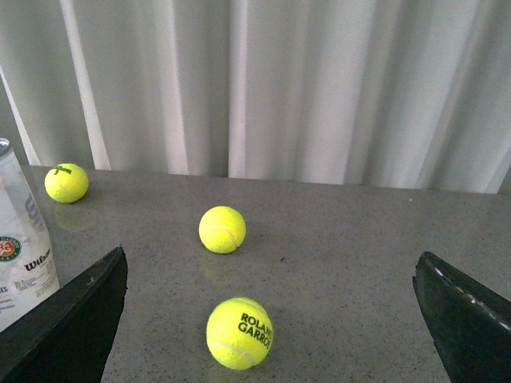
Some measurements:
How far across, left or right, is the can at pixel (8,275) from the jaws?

Left 212mm.

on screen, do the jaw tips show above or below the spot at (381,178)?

Below.

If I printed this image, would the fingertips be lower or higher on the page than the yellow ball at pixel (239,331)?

Higher.

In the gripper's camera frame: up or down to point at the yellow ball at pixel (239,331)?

Down.

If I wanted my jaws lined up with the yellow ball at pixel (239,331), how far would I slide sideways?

Left 6mm.

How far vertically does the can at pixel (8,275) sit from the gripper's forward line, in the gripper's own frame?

Down 155mm.

